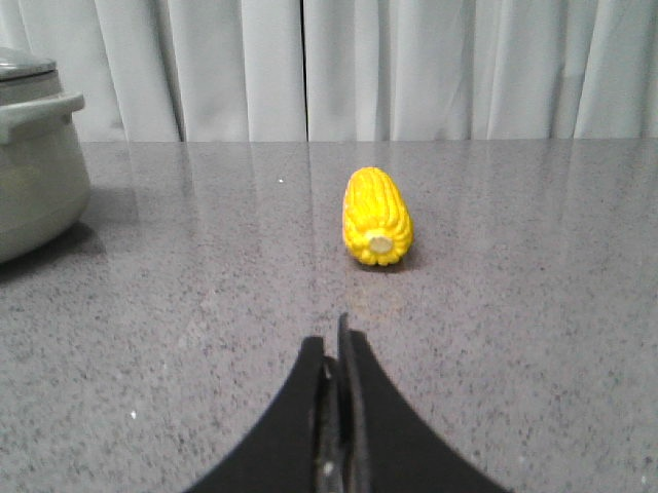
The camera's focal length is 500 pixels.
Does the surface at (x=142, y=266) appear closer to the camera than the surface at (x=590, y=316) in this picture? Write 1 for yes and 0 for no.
0
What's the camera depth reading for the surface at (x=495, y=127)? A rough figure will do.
Around 0.74m
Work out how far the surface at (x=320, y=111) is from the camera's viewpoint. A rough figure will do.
Around 0.76m
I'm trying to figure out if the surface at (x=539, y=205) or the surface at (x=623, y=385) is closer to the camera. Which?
The surface at (x=623, y=385)
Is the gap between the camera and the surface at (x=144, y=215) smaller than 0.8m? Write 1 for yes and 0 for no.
1
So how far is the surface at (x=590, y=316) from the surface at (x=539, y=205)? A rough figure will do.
Around 0.20m
